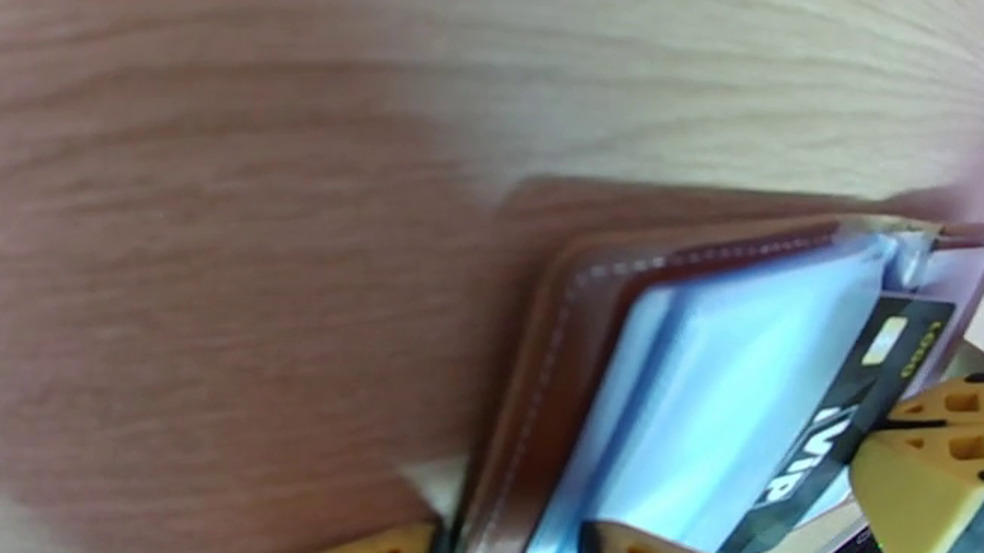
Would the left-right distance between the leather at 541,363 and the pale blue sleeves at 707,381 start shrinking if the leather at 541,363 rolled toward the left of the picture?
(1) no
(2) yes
1
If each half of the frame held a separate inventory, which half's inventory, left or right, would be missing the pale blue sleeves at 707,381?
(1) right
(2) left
2
